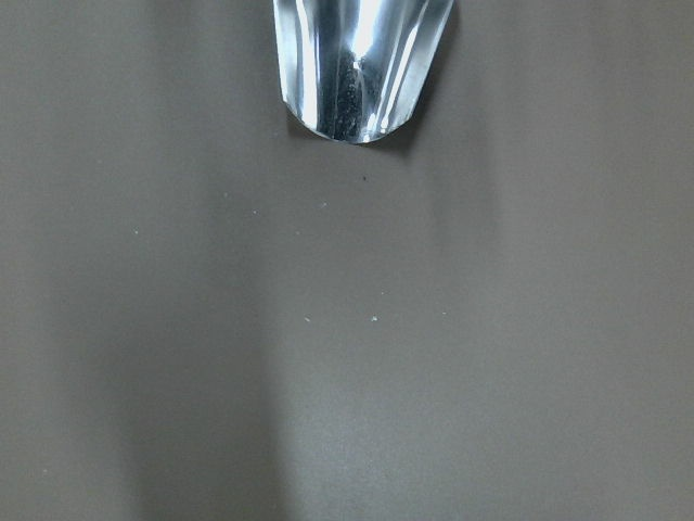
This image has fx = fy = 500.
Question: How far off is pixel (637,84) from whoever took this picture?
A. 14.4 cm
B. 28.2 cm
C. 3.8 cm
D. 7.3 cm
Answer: B

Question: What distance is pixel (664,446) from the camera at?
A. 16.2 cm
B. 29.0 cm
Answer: B

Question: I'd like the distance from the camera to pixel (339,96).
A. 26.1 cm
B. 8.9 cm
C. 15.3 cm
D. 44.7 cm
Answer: A

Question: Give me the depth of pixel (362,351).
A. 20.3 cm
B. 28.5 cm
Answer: B

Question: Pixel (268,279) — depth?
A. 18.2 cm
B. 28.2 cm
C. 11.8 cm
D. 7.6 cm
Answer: B

